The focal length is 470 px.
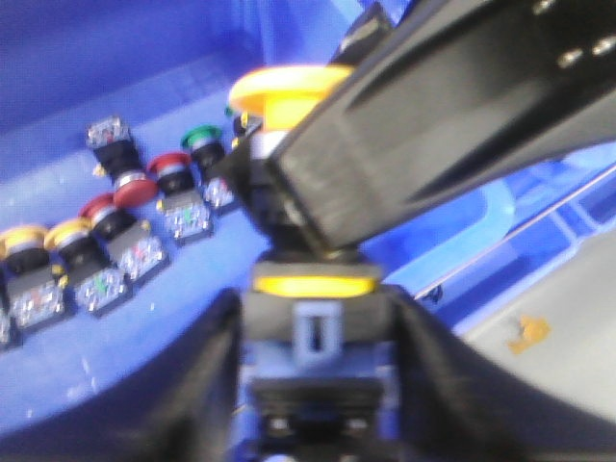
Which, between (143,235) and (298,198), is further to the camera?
(143,235)

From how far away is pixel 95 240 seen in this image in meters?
0.394

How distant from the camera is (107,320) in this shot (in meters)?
0.385

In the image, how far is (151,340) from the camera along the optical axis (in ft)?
1.260

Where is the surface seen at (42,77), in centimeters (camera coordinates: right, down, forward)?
(-22.5, -11.2, 40.3)

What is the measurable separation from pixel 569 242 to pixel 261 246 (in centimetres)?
72.2

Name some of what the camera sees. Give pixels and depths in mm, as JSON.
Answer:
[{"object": "yellow button", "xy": [314, 286], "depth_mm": 100}, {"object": "blue crate floor", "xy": [144, 317], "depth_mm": 390}, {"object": "yellow round cap", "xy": [284, 89], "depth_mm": 98}]

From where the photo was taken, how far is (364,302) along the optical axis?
9.9cm

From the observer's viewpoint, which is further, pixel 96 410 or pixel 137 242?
pixel 137 242

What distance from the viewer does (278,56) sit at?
44.9 centimetres

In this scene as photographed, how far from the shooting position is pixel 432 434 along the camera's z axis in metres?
0.078

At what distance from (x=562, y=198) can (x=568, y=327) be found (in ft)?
3.154

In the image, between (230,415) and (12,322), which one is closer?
(230,415)

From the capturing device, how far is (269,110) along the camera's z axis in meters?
0.104

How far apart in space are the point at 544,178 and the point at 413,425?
0.269 metres

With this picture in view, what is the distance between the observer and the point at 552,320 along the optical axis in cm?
124.6

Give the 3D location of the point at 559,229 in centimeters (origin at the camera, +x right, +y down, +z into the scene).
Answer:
(48.0, 3.8, 91.1)

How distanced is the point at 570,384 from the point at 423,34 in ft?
4.394
